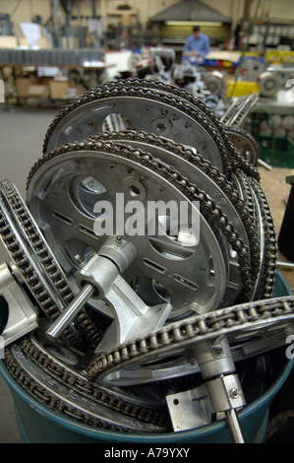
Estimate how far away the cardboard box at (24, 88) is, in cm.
545.7
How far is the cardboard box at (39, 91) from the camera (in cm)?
536.7
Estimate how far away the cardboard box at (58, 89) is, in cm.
525.0
